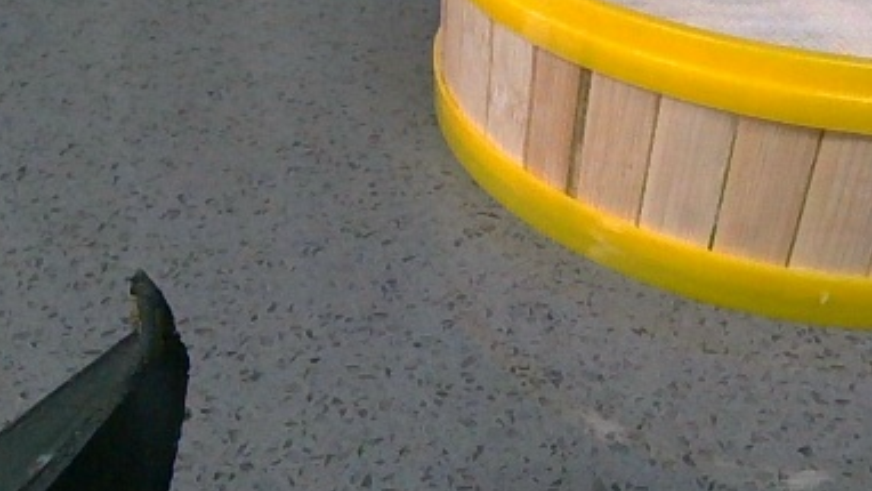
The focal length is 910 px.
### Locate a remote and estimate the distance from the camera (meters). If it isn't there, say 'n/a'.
n/a

